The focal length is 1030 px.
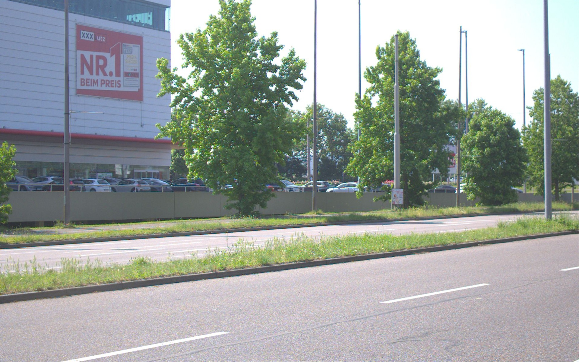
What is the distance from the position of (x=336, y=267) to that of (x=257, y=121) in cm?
2907

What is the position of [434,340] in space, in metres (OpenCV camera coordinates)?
(1.42, 1.57, 10.03)

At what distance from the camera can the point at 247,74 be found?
45401 mm

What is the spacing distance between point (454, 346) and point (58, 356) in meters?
3.65

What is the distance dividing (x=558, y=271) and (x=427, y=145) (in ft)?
138

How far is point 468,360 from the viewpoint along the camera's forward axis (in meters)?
9.00

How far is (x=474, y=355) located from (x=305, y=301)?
417 cm

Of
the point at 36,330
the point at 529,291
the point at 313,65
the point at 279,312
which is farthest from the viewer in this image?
the point at 313,65

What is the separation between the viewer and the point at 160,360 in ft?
29.0

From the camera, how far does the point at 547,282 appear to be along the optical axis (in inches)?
620

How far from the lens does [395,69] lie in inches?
2366

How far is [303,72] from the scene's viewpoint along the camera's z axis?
157 ft

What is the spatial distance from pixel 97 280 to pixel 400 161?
4486 centimetres

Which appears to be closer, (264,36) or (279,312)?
(279,312)

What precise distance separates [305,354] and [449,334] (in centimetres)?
185

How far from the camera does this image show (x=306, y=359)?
29.4ft

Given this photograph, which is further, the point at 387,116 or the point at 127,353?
the point at 387,116

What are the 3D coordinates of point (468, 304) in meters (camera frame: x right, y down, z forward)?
(2.27, 1.58, 12.96)

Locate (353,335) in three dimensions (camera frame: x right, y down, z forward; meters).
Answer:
(0.65, 1.57, 10.29)

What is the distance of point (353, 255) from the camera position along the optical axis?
18.8 meters

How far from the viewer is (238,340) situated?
9.95 m

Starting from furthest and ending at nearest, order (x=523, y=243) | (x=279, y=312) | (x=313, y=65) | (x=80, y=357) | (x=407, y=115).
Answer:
(x=407, y=115) > (x=313, y=65) > (x=523, y=243) > (x=279, y=312) > (x=80, y=357)

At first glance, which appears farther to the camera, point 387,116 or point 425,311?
point 387,116
